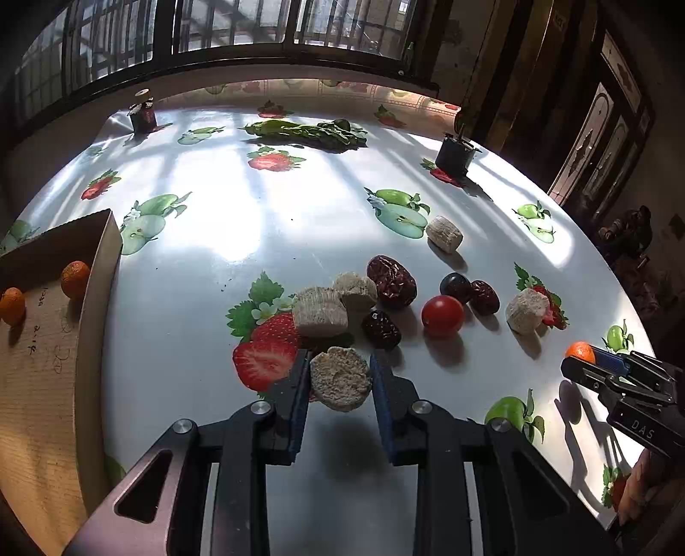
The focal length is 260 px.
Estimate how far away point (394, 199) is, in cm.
28.4
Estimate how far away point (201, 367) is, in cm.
13.3
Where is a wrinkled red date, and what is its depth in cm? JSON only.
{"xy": [396, 286], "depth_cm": 16.9}
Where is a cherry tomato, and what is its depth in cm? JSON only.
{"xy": [441, 313], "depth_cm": 16.1}
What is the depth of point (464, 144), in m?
0.36
